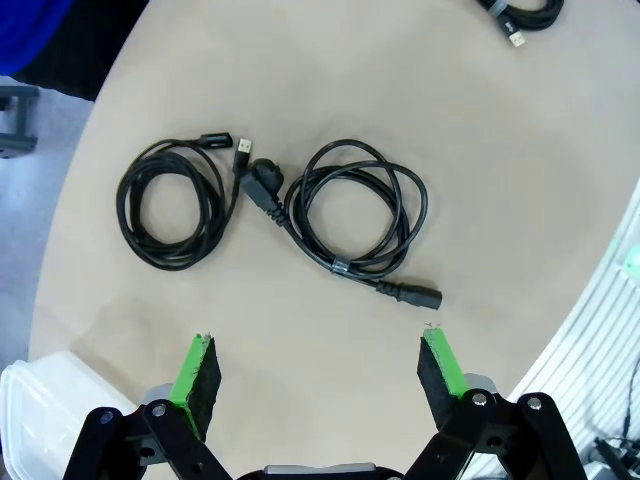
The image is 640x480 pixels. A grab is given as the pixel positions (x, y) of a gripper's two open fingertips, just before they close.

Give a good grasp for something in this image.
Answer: [[373, 197], [401, 153]]

